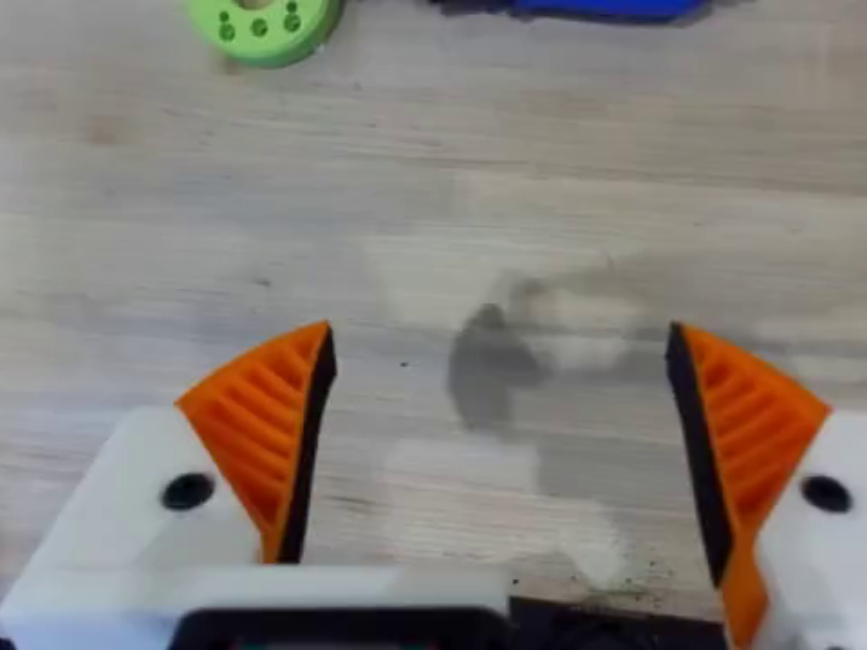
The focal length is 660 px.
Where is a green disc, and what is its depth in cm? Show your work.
Pixel: (271, 35)
Opposite edges: (203, 33), (329, 33)
Size in pixels = 329 - 203 = 126 px
Real size ≈ 7.0 cm
Depth = focal length × real size / size in pixels = 660 × 7.0 / 126 = 36.7 cm
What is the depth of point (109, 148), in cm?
40.0
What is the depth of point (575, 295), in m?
0.376
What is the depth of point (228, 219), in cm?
39.4
